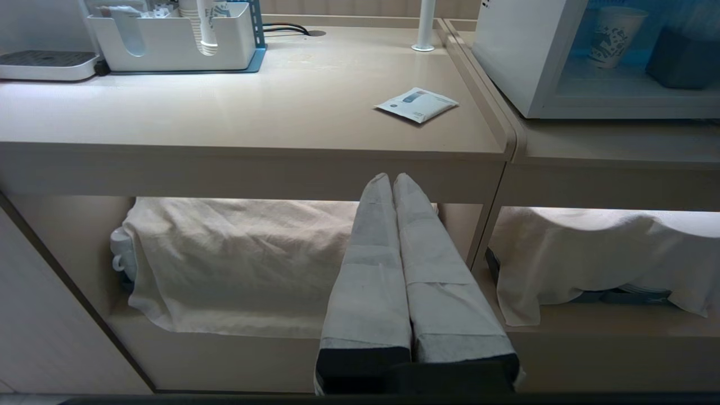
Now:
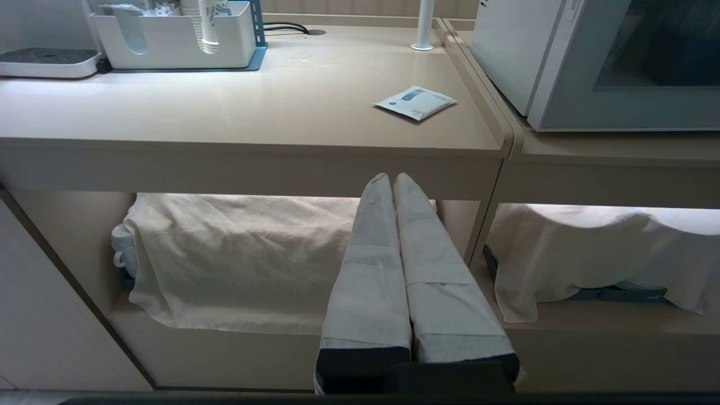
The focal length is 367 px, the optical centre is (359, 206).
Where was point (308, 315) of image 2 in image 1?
[309, 319]
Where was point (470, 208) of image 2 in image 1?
[472, 212]
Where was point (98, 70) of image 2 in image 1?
[96, 72]
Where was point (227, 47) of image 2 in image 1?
[226, 49]
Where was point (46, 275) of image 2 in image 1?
[45, 280]
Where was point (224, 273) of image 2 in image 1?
[224, 277]
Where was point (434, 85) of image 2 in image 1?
[435, 87]
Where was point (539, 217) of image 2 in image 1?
[541, 219]
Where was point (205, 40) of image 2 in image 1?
[203, 42]
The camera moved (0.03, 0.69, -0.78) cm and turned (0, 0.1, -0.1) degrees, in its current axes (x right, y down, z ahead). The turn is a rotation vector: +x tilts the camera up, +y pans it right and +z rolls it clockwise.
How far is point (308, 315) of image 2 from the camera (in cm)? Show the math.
Match in image 1: (309, 319)
Lens distortion: small
With the camera's turn undone = (309, 319) rotated by (0, -0.1, 0.1) degrees = (308, 319)
Parallax in y = 319 - 315 = 4 px, too small to triangulate
Depth ≈ 89.9 cm
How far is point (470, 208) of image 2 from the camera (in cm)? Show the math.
Match in image 1: (472, 212)
Lens distortion: small
With the camera's turn undone = (472, 212) rotated by (0, -0.1, 0.1) degrees = (471, 212)
Parallax in y = 212 - 208 = 4 px, too small to triangulate
Depth ≈ 67.9 cm
